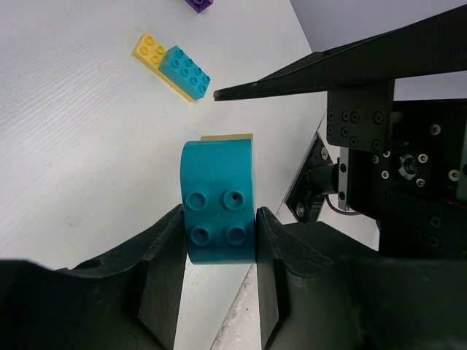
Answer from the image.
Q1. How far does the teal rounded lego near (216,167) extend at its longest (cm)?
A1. 6 centimetres

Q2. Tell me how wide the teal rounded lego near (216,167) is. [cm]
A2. 3 centimetres

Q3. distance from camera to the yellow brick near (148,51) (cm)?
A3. 33 centimetres

